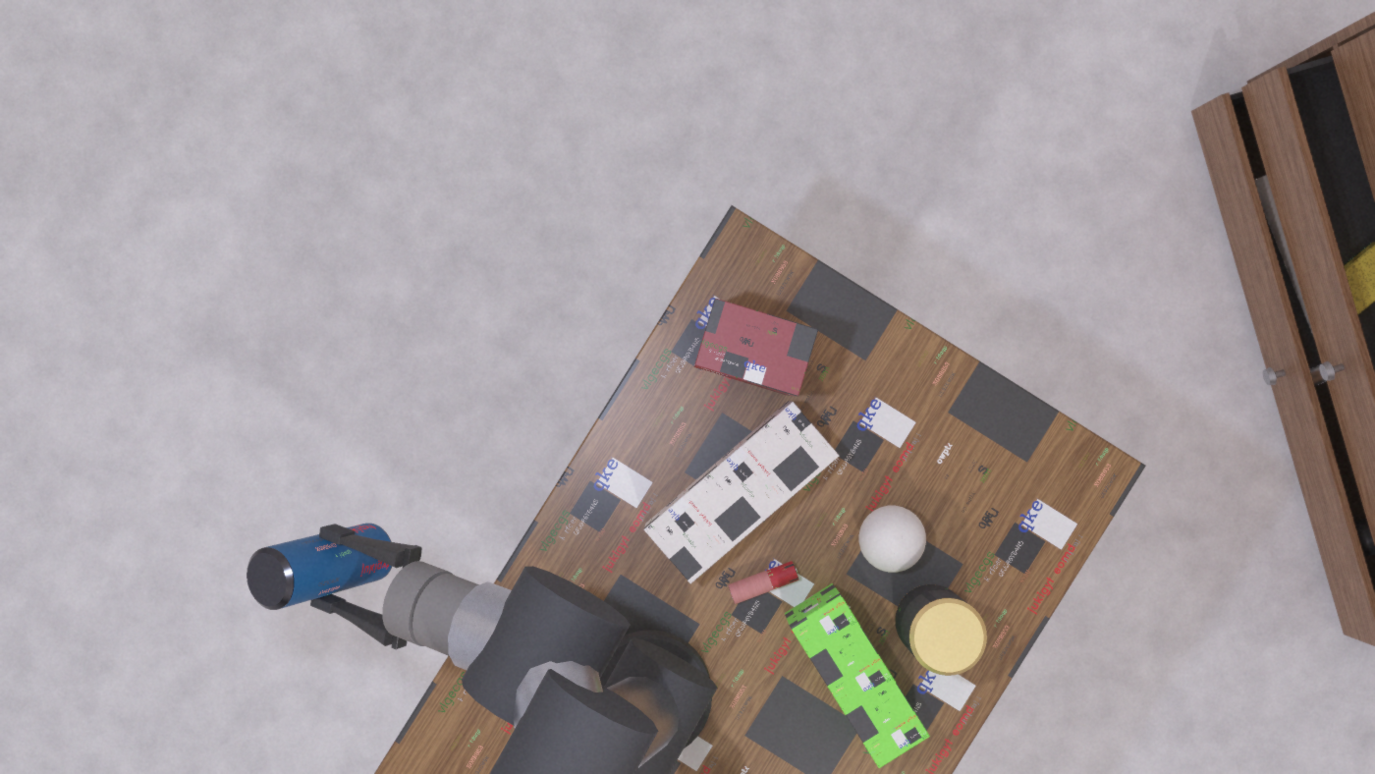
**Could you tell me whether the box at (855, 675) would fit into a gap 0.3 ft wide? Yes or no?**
Yes

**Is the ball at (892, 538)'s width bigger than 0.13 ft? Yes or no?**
Yes

